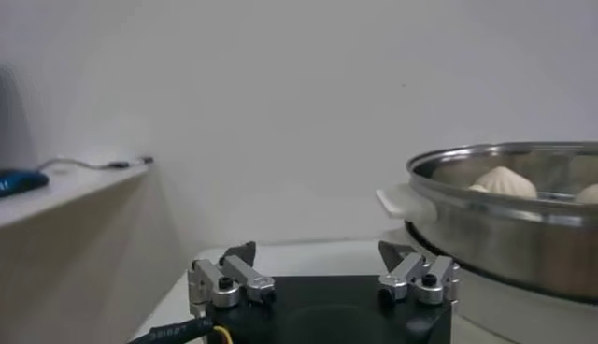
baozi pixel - 505,180
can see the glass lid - 0
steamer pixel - 487,229
